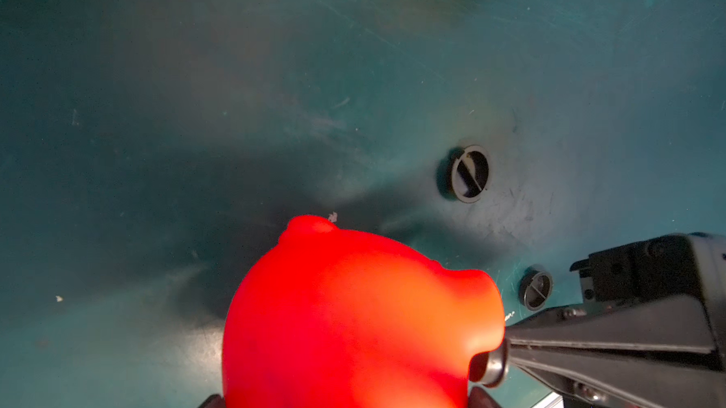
1. Are the gripper fingertips closer than 4.8 cm to the red piggy bank at 357,329? True or false?
True.
